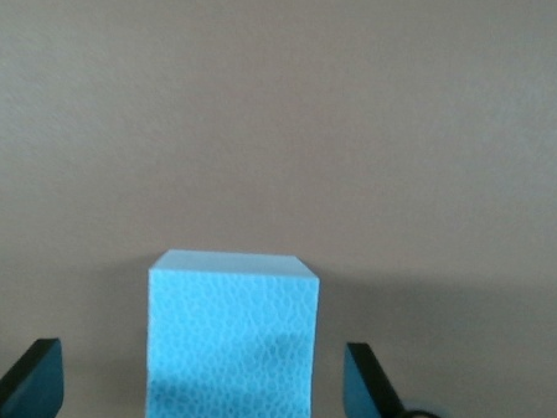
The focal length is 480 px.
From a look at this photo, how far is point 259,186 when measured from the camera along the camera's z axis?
229mm

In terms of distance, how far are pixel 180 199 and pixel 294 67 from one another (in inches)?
3.28

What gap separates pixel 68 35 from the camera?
0.214m

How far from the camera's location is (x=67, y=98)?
0.216 m

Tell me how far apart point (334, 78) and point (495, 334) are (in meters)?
0.147

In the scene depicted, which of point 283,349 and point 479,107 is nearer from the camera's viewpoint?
point 283,349

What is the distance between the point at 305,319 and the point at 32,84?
0.163 meters

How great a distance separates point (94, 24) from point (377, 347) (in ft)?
0.674

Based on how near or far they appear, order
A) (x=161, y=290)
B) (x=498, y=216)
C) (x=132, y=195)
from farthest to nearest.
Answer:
(x=498, y=216), (x=132, y=195), (x=161, y=290)

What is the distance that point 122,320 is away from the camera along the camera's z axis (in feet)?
0.734

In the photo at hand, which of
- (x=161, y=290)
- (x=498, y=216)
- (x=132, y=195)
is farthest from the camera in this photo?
(x=498, y=216)

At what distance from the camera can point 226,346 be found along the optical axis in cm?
16.7

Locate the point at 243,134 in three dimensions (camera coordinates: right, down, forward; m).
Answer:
(-0.017, -0.036, 0.227)

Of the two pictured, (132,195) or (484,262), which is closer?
(132,195)

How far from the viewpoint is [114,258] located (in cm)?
22.2

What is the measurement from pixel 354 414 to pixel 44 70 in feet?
0.638

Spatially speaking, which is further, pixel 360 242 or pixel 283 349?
pixel 360 242

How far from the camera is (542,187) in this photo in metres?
0.246

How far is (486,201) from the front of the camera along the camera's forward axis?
24.3 centimetres

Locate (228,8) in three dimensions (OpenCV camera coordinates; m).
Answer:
(-0.024, -0.096, 0.223)

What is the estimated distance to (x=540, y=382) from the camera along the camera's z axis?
0.820 feet

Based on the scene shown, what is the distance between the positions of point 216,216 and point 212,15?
9.6 centimetres

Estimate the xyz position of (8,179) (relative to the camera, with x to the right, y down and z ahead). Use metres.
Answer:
(-0.127, -0.014, 0.214)
